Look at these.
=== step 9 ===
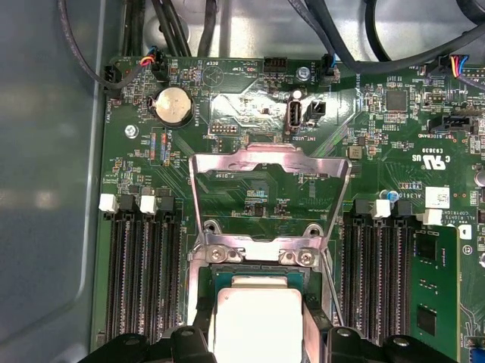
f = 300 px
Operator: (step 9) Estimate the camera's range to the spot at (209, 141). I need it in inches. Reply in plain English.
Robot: Around 6.5 in.
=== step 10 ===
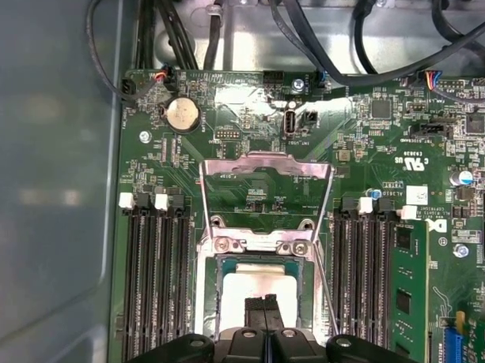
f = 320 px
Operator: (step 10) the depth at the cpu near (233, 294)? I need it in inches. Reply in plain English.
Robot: Looks like 7.1 in.
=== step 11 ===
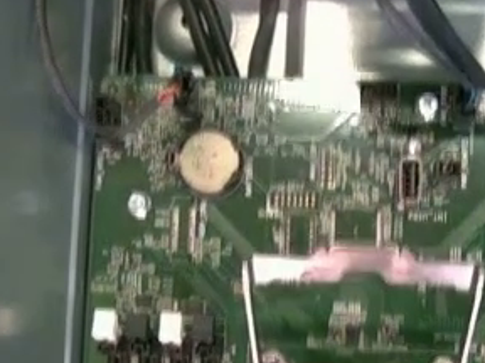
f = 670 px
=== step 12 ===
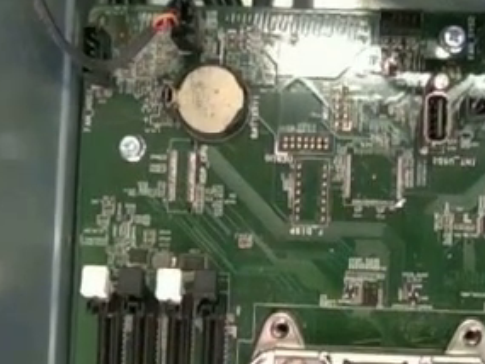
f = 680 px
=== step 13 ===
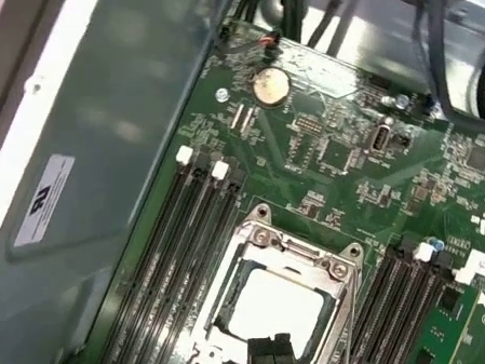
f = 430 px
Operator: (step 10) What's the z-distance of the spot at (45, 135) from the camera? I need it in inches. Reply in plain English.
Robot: Its depth is about 5.1 in.
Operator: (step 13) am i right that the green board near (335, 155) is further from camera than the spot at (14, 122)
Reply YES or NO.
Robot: YES.
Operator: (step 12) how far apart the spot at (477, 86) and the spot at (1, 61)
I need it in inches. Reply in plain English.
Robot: The distance is about 5.1 in.
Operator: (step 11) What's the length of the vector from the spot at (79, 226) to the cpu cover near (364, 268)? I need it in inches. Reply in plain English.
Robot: roughly 3.7 in
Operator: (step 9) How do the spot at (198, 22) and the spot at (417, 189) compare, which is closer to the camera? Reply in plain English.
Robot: The closer one is the spot at (417, 189).
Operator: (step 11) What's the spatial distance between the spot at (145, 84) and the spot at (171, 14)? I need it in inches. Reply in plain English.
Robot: The distance is about 1.4 in.
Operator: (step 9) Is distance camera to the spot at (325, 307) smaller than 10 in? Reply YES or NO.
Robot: YES.
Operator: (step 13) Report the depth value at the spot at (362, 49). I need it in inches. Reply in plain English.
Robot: Roughly 10.1 in from the viewpoint.
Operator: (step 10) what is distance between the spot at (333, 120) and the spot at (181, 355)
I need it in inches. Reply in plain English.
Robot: It comes to 6.1 in.
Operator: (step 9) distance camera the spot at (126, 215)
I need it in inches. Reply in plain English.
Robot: Estimated at 6.0 in.
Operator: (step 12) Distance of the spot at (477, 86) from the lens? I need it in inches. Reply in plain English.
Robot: It's 7.8 in away.
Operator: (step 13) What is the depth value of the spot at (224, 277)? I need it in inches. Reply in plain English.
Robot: Its depth is about 9.3 in.
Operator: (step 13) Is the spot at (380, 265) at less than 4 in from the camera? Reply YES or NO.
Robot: NO.
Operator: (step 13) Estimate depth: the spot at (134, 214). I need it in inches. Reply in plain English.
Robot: I'd estimate 9.3 in.
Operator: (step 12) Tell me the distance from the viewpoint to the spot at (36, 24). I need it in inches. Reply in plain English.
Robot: It's roughly 7.5 in from the lens.
